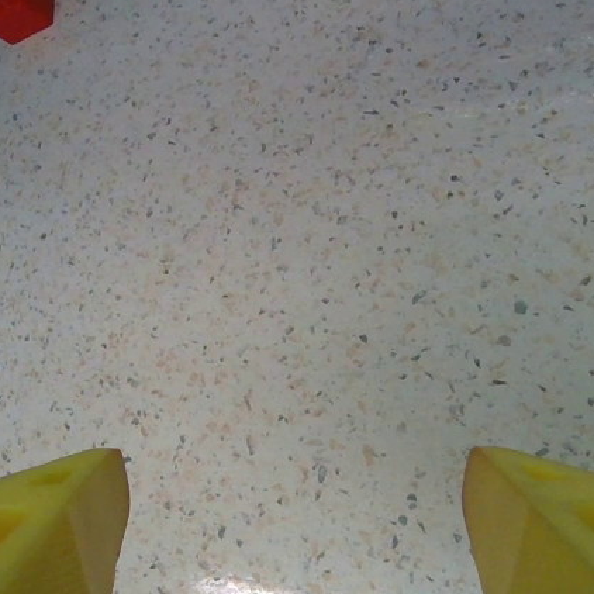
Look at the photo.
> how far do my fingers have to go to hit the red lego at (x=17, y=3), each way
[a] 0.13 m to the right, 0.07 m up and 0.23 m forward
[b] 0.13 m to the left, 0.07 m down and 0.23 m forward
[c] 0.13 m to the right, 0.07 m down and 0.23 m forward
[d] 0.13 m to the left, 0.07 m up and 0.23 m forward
[d] 0.13 m to the left, 0.07 m up and 0.23 m forward
